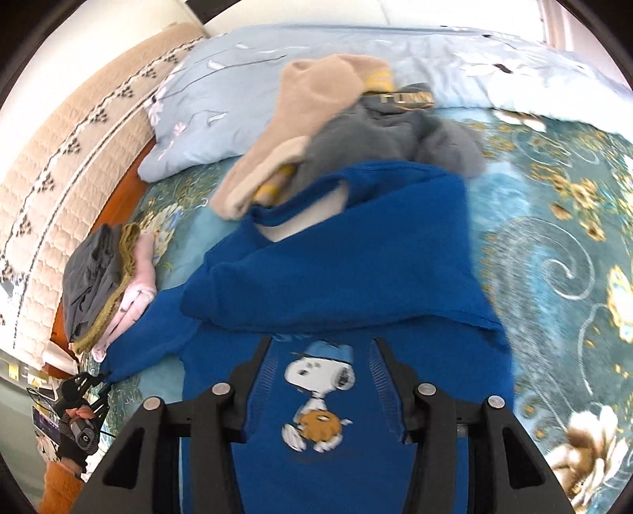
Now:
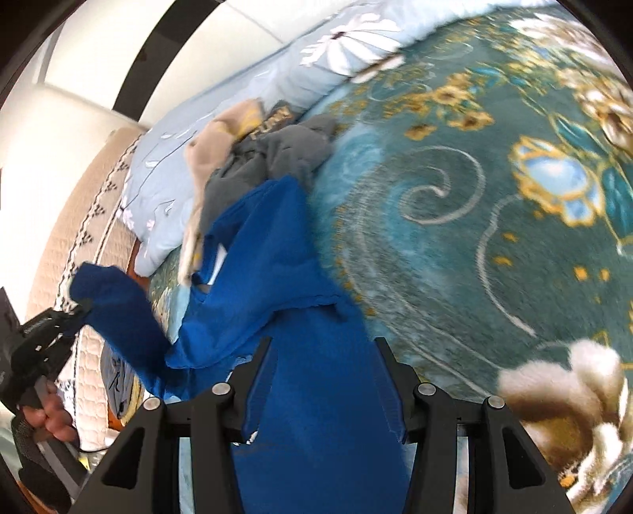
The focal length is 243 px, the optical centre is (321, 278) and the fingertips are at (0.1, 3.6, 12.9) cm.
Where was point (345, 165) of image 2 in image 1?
[495, 196]
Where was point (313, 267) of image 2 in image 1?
[476, 286]
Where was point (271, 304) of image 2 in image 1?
[430, 306]
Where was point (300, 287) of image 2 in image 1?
[468, 303]
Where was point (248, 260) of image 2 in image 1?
[387, 236]
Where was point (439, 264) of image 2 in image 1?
[560, 329]
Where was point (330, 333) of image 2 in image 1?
[485, 358]
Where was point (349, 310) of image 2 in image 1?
[505, 342]
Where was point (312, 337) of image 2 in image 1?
[461, 355]
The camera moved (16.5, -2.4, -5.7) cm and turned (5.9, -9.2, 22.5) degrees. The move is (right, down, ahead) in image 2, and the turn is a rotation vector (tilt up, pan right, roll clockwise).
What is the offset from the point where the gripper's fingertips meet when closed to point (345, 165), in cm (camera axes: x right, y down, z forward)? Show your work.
In image 1: (495, 196)
Lens distortion: too large to triangulate
Depth by eye ≈ 26.2 cm
Right of the camera ≈ 2.9 cm
Down from the camera ≈ -13.2 cm
Offset = (right, down, depth) − fingertips = (2.9, -13.2, 26.2) − (0.1, 3.6, 12.9) = (2.8, -16.8, 13.3) cm
Is that point where the fingertips would close? no
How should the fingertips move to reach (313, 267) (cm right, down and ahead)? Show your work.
In image 1: (476, 286)
Lens distortion: too large to triangulate
Depth by eye ≈ 21.6 cm
Right of the camera = (x − centre x) × depth / focal length = (313 − 321) × 21.6 / 243 = -0.7 cm
Down from the camera = (y − centre y) × depth / focal length = (267 − 278) × 21.6 / 243 = -1.0 cm
Offset = (right, down, depth) − fingertips = (-0.7, -1.0, 21.6) − (0.1, 3.6, 12.9) = (-0.8, -4.6, 8.7) cm
Is that point where the fingertips would close? no
